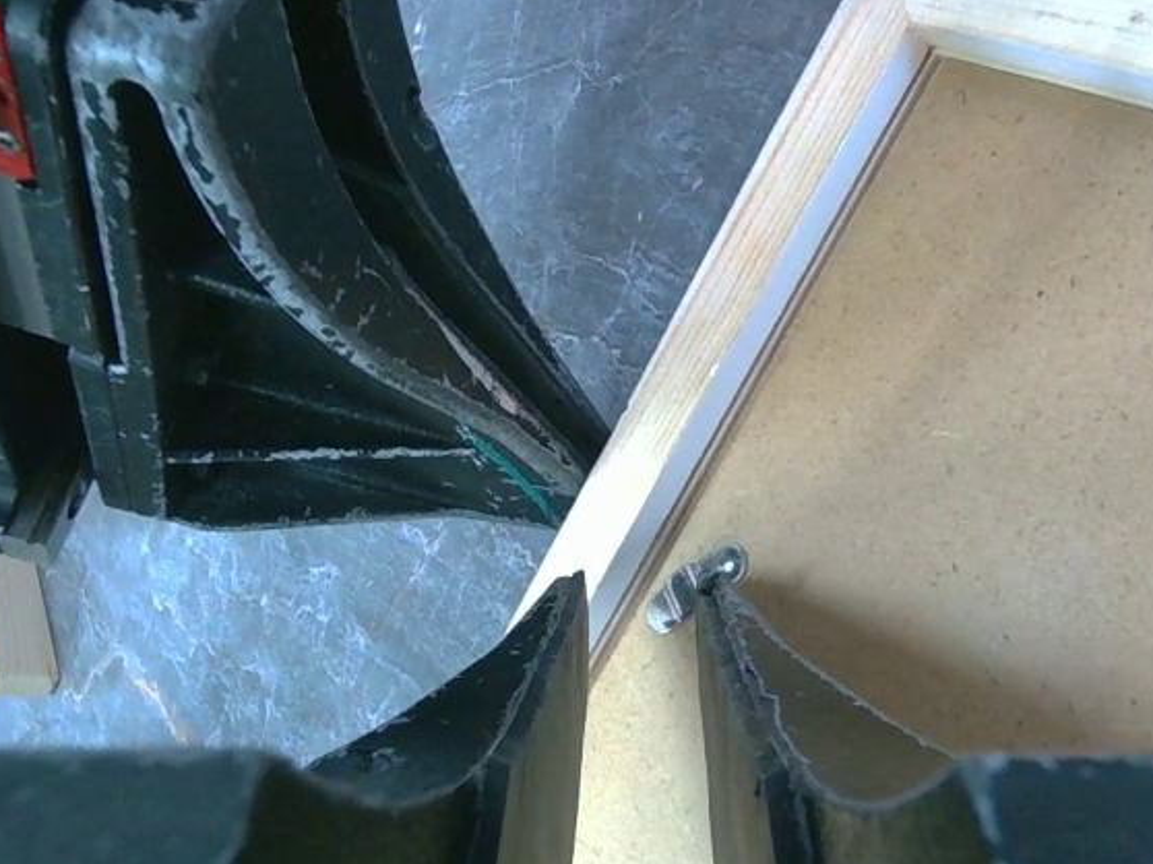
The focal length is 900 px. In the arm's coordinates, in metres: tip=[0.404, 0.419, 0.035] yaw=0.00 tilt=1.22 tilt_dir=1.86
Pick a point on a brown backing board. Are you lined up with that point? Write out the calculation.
Brown backing board: at (1114, 484)
Going straight down, the gripper lands at: (686, 600)
Gap right in the image ≈ 0.071 m
Gap up in the image ≈ 0.010 m
Image right, in the arm's axes = (cos(yaw), sin(yaw)) = (cos(0.00), sin(0.00)) = (1.000, 0.000)
Image up, in the arm's axes = (-sin(yaw), cos(yaw)) = (0.000, 1.000)
Move = gap right × image right + gap up × image up = 0.071 × (1.000, 0.000) + 0.010 × (0.000, 1.000) = (0.071, 0.010) m
Target = tip + move = (0.404, 0.419) + (0.071, 0.010) = (0.475, 0.429) m
Distance to move = √(0.071² + 0.010²) = 0.072 m
Lined up (within 0.02 m)? 0.072 ≥ 0.02, so no
